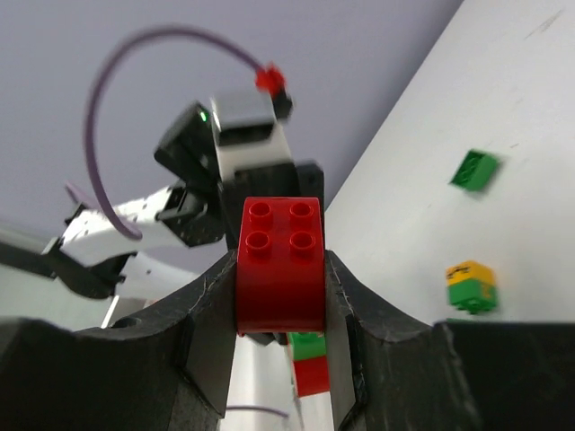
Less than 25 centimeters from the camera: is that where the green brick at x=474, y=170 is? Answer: no
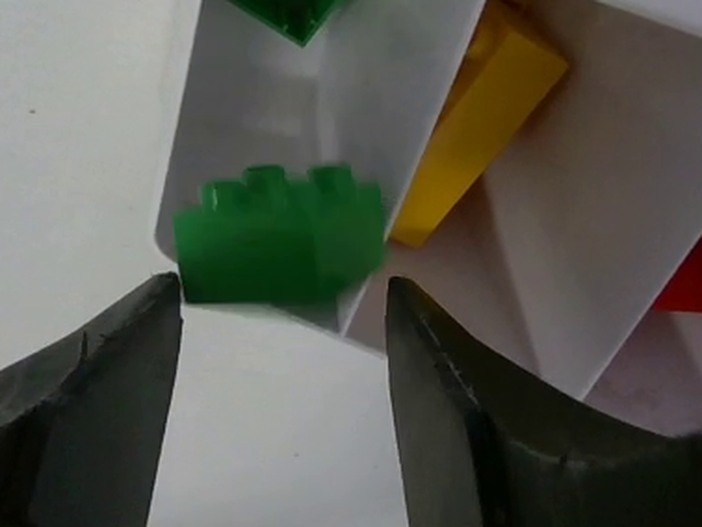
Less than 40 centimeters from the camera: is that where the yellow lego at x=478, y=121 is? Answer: yes
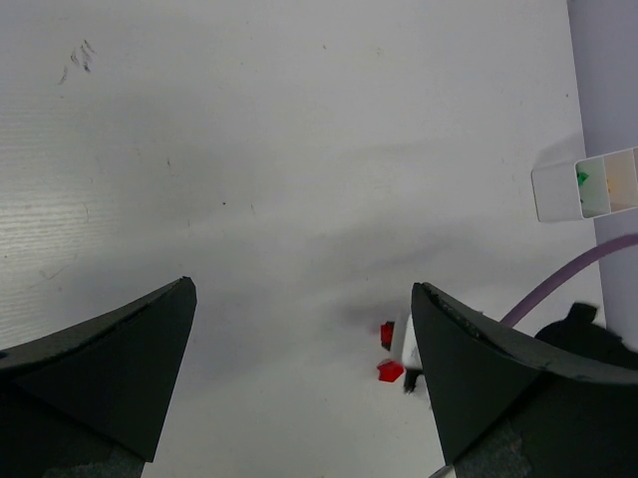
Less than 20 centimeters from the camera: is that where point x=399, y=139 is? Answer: no
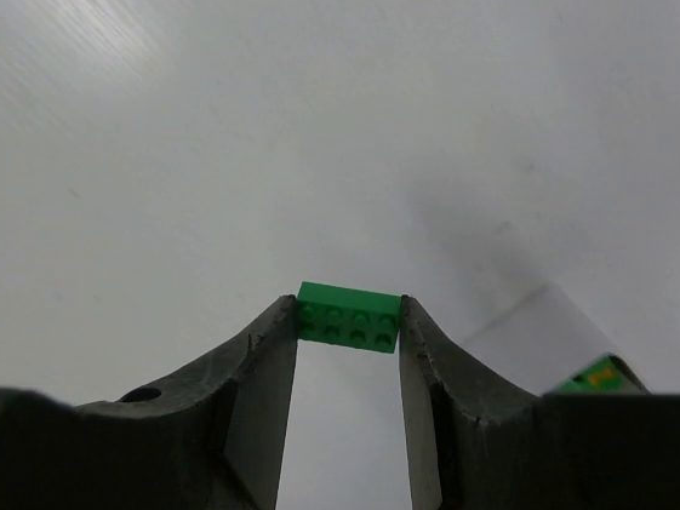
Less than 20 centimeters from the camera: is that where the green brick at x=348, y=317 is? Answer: yes
